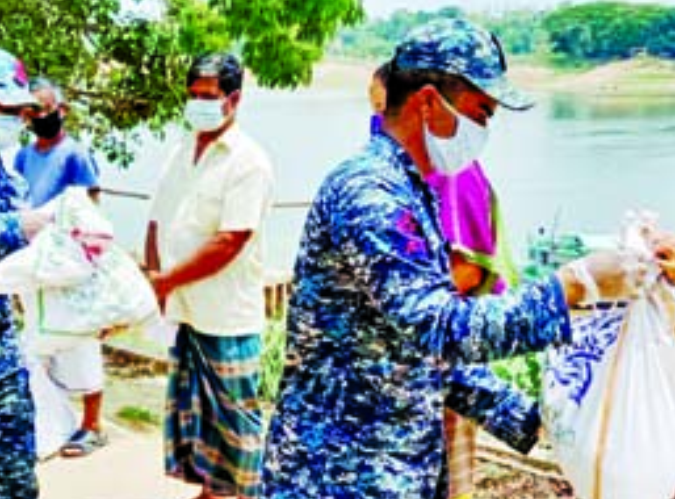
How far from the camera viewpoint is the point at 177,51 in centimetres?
771

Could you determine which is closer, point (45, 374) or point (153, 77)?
point (45, 374)

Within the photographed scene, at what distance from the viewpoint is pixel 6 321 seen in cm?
341

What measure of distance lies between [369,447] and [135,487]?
322cm

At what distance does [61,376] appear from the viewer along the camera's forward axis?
5.75 metres

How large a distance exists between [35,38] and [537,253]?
8057mm

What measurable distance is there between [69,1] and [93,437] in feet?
11.0

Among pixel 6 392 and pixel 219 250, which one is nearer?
pixel 6 392

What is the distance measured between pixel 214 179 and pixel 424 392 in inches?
82.9

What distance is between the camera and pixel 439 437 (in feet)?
7.59

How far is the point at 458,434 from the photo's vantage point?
9.87 ft

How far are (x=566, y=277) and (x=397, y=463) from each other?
456 millimetres

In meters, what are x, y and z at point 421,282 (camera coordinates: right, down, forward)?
(0.15, 0.06, 2.14)

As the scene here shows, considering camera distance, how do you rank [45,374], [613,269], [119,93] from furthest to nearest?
[119,93] → [45,374] → [613,269]

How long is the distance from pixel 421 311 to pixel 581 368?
0.69 meters

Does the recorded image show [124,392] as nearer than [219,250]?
No

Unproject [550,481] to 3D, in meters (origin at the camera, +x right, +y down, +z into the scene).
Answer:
(1.09, 1.19, 6.22)

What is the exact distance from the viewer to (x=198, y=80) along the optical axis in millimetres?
4173

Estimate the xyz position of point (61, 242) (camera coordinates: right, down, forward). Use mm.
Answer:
(-740, -17, 3252)

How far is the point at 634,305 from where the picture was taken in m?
2.58

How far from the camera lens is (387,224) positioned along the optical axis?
7.01ft

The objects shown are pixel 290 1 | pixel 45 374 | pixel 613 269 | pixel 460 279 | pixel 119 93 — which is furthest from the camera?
pixel 119 93

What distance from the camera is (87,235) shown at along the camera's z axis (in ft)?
10.7
